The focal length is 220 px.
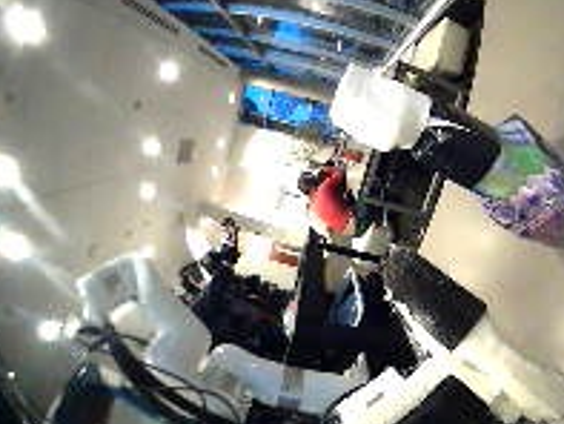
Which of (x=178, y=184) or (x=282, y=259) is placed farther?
(x=282, y=259)

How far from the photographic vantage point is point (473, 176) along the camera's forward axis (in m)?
0.091

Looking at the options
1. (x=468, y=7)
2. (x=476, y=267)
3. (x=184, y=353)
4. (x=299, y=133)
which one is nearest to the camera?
(x=476, y=267)

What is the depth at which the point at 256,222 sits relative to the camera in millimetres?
6904

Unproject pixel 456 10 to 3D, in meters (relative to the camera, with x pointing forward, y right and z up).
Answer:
(0.906, 1.350, 1.712)

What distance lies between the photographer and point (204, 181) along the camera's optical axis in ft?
20.365

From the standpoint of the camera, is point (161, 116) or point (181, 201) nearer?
point (161, 116)

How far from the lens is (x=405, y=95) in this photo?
0.306 ft

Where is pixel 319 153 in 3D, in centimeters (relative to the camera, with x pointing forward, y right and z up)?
(651.2, 111.1, 182.1)

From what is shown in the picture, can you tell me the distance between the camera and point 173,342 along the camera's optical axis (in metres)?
0.371

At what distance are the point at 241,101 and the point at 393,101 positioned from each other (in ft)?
25.581

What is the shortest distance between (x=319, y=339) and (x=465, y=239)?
508 mm

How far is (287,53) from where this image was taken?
451.0cm

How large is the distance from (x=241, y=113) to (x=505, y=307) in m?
7.847

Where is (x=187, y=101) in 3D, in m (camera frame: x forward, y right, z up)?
(4.569, -2.303, 2.416)

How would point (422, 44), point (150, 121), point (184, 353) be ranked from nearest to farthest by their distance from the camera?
1. point (184, 353)
2. point (422, 44)
3. point (150, 121)

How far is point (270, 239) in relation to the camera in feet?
22.797

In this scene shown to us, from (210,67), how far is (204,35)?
0.821m

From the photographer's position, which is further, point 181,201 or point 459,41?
point 181,201

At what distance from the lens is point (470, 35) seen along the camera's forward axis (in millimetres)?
913

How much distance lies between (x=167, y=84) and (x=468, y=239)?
515.6cm

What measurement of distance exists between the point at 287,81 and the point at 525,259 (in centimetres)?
699.5

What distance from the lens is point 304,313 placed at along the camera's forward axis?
27.26 inches
